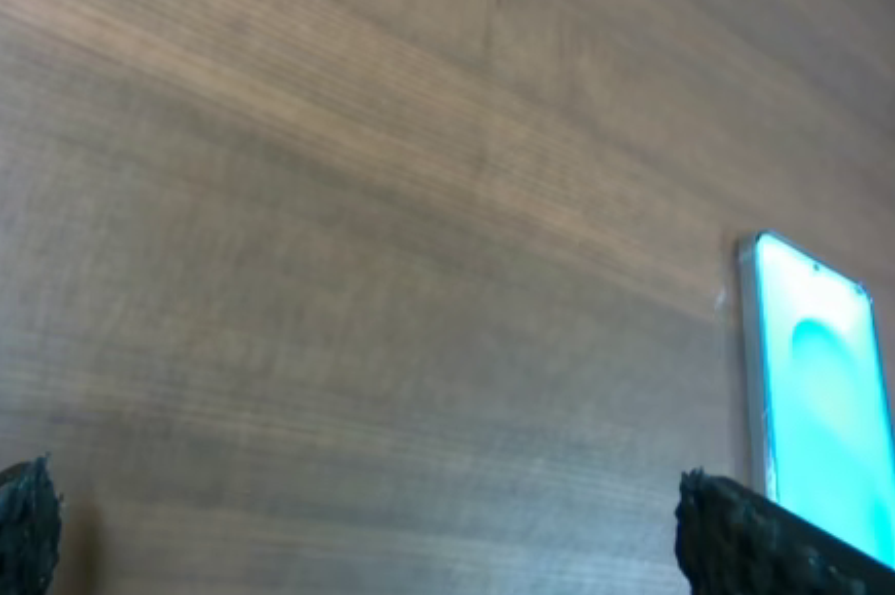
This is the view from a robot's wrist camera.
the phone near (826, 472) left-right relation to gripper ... right
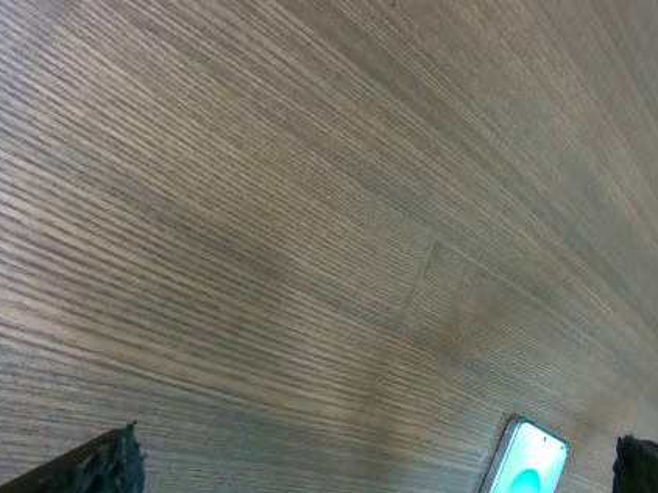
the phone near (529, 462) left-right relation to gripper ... right
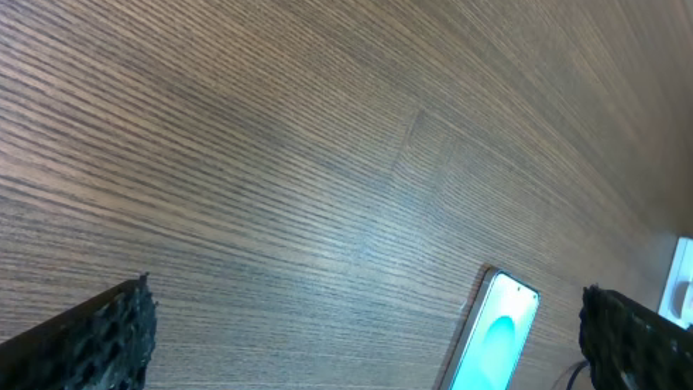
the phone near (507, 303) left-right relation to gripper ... right
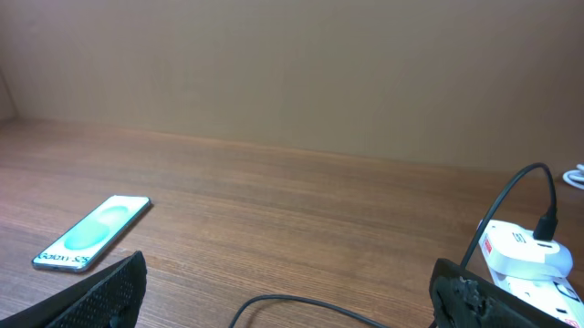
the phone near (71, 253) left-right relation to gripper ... left
